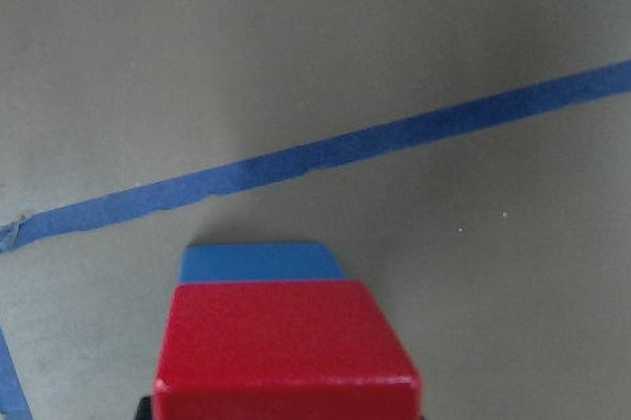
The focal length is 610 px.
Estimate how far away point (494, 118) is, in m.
0.20
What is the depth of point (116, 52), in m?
0.19
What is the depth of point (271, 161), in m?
0.20
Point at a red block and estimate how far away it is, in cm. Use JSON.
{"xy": [285, 403], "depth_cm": 11.5}
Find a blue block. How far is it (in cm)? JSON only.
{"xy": [259, 262], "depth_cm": 19.3}
